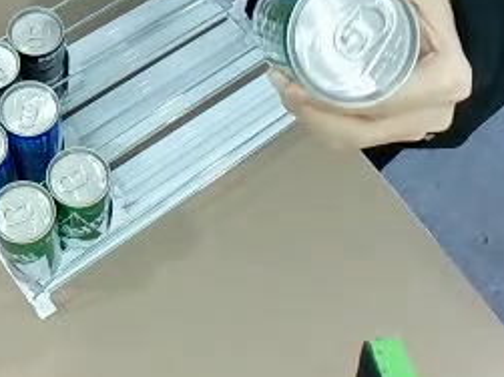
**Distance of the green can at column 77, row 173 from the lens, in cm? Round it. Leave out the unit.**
58

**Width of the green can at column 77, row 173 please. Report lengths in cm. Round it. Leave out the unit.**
4

